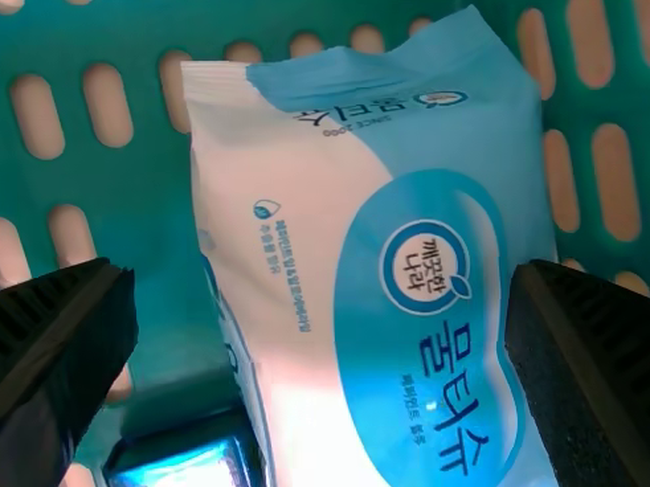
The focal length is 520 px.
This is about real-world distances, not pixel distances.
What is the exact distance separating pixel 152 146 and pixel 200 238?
43mm

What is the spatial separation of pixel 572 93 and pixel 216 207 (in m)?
0.086

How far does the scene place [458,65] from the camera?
0.128 m

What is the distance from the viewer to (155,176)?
145mm

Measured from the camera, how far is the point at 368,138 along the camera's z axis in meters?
0.111

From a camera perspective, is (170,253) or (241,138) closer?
(241,138)

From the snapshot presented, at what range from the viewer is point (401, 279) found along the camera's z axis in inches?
4.37

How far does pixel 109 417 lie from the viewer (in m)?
0.155

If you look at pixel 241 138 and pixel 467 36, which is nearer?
pixel 241 138

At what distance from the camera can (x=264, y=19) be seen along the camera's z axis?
142 mm

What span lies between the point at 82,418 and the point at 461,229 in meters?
0.083

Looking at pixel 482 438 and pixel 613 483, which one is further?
pixel 482 438

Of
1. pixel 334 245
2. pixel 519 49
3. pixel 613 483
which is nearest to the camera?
pixel 613 483

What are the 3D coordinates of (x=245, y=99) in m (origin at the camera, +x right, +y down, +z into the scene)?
(-0.019, -0.034, 0.121)

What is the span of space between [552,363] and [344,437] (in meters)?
0.049

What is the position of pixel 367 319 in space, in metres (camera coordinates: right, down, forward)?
(0.009, 0.016, 0.111)

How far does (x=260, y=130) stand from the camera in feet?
0.372

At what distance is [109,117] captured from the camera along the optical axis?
5.58 inches

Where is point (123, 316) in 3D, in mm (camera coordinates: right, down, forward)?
(-44, 16, 116)

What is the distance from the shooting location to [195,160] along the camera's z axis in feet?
0.367

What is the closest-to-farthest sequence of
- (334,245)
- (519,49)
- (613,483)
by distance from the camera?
1. (613,483)
2. (334,245)
3. (519,49)

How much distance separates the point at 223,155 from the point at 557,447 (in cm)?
8.5

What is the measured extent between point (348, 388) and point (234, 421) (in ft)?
0.157
